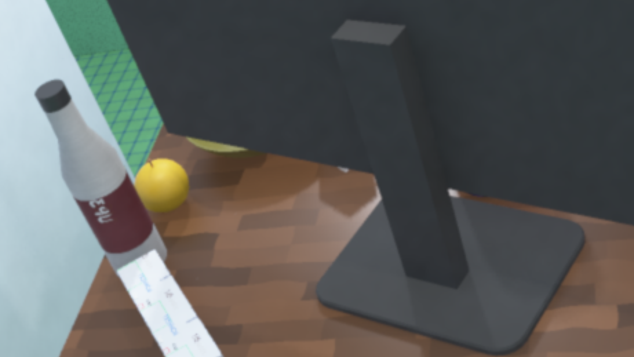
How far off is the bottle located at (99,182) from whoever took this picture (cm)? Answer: roughly 106.5 cm
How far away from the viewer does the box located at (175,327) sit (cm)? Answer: roughly 101.6 cm
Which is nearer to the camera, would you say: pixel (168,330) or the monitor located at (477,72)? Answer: the monitor located at (477,72)
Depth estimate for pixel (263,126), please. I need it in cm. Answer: roughly 103.5 cm
